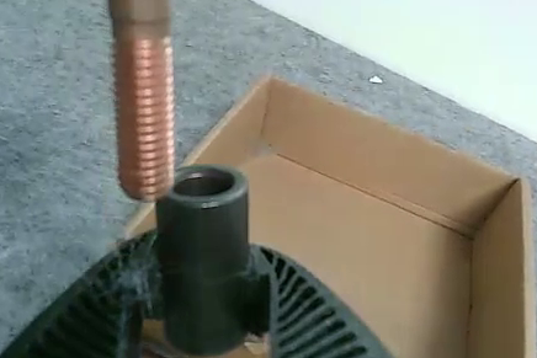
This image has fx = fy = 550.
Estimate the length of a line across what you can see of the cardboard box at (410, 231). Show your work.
Actual size ~ 17.7 cm
Edges: (257, 86), (535, 350)
Size in pixels = sqrt((535 - 257)**2 + (350 - 86)**2) = 383 px
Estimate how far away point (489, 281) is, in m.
0.27
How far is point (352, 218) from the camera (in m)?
0.31
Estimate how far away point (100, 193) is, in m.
0.29
